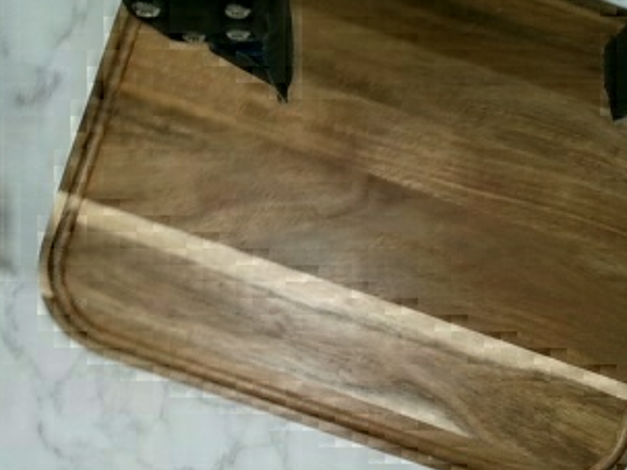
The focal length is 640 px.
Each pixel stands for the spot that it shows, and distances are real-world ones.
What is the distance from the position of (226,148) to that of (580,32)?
9.24 inches

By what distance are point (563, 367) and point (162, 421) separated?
0.844 ft

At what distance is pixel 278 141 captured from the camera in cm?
39.9

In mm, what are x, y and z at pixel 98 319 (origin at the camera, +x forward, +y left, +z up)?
(398, 133, -52)

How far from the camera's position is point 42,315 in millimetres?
413

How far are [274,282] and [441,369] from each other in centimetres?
11.9

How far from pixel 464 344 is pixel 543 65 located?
183mm

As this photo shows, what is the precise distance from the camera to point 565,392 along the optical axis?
15.86 inches

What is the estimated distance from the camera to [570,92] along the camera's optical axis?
401mm

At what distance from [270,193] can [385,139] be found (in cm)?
8.0

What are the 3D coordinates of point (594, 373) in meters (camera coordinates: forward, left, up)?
(0.402, -0.177, -0.087)

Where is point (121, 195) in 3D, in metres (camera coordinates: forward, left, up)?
(0.397, 0.119, 0.024)

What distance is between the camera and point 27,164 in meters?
0.411

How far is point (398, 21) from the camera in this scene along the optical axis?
40.1 cm

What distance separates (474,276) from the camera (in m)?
0.401

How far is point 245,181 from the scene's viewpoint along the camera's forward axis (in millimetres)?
399

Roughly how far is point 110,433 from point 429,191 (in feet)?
0.841

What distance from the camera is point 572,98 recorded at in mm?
401
